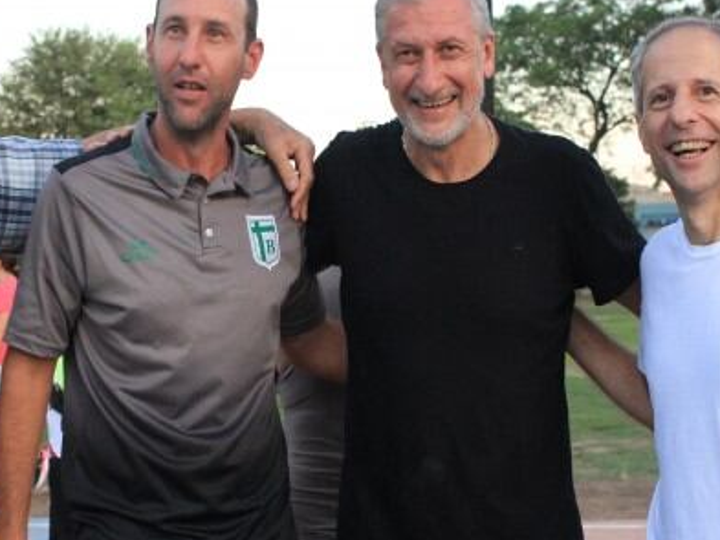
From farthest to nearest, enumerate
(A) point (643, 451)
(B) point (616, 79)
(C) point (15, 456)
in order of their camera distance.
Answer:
(B) point (616, 79)
(A) point (643, 451)
(C) point (15, 456)

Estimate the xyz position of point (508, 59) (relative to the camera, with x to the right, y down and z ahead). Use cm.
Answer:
(655, -932, 6125)

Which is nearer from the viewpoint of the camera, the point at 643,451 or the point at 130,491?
the point at 130,491

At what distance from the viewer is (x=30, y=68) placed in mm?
60926

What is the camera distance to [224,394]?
3032mm

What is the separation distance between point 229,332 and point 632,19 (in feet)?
175

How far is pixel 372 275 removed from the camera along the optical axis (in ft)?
10.4

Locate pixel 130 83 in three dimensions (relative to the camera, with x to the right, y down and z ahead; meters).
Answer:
(-10.35, -8.45, 61.76)

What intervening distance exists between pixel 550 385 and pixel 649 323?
298mm

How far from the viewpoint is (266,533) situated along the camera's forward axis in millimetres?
3092

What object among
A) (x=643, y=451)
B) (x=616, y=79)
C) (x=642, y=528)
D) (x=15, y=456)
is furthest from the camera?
(x=616, y=79)

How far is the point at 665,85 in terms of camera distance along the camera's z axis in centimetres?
294

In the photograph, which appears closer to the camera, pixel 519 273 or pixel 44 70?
pixel 519 273

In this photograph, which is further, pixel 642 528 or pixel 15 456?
pixel 642 528

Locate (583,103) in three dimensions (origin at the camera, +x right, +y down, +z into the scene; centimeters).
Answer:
(985, -736, 6128)

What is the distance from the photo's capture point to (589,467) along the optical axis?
12.3 metres

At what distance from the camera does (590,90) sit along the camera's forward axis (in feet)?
198

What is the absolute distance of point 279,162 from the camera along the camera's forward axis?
3307mm

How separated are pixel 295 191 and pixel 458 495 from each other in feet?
2.63

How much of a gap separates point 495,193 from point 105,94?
192ft

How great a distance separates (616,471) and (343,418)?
878 cm

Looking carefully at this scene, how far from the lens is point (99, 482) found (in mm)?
3014

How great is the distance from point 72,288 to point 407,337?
0.76 m
